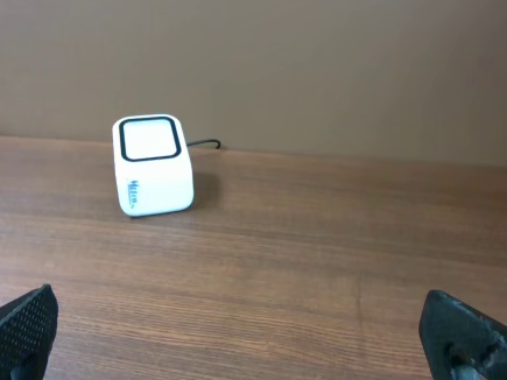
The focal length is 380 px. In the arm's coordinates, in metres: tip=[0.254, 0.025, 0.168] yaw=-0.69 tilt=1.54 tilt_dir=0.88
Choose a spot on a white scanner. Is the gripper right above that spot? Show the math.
White scanner: at (150, 148)
Spot straight below the gripper: below the picture
Error right in the picture ≈ -0.108 m
Error up in the picture ≈ 0.361 m
Picture right, in the arm's axes = (cos(yaw), sin(yaw)) = (cos(-0.69), sin(-0.69)) = (0.771, -0.637)
Picture up, in the arm's axes = (-sin(yaw), cos(yaw)) = (0.637, 0.771)
Move = error right * picture right + error up * picture up = -0.108 * (0.771, -0.637) + 0.361 * (0.637, 0.771) = (0.147, 0.347) m
Target = tip + move = (0.254, 0.025) + (0.147, 0.347) = (0.401, 0.372) m
Length of the move = sqrt(0.147^2 + 0.347^2) = 0.377 m
Lined up (within 0.02 m)? 0.377 >= 0.02, so no
